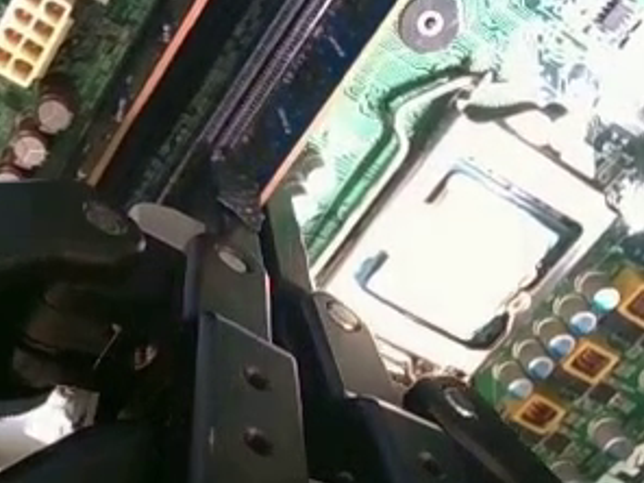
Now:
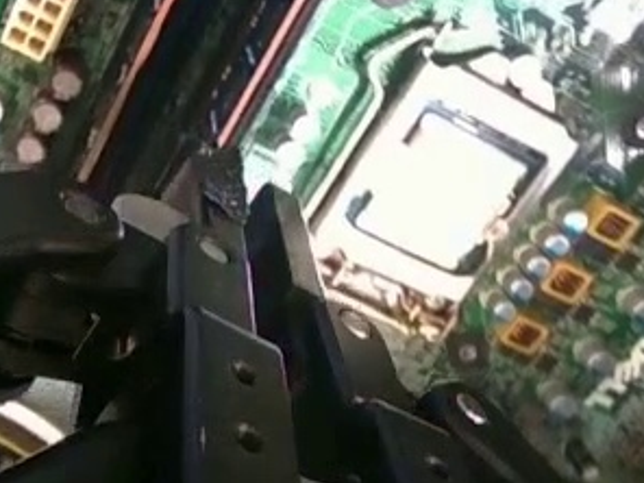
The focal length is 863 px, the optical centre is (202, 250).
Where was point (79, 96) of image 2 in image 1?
[68, 129]
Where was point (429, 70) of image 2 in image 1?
[462, 124]
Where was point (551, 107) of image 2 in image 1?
[591, 173]
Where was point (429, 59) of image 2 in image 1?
[463, 112]
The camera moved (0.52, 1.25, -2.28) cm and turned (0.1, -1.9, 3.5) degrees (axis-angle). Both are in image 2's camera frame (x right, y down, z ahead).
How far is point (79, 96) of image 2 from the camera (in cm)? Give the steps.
Match in image 1: (68, 129)
Lens distortion: small
With the camera's turn undone = (68, 129) rotated by (-0.1, 1.9, -3.5) degrees = (90, 139)
Shift in y = 139 − 96 = 43 px
Pixels from centre = 139 − 250 = -111 px
Depth = (focal length × move down − pixels from centre × move ahead) / shift = (863 × 1.25 − (-111) × (-2.28)) / 43 = (1078.75 − 253.08) / 43 = 825.67 / 43 = 19.2 cm
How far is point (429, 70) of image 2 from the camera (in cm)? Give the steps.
Match in image 1: (462, 124)
Lens distortion: small
With the camera's turn undone = (462, 124) rotated by (-0.1, 1.9, -3.5) degrees = (485, 108)
Shift in x = 485 − 429 = 56 px
Pixels from centre = 485 − 202 = 283 px
Depth = (focal length × move right − pixels from centre × move ahead) / shift = (863 × 0.52 − 283 × (-2.28)) / 56 = (448.76 − (-645.24)) / 56 = 1094 / 56 = 19.5 cm
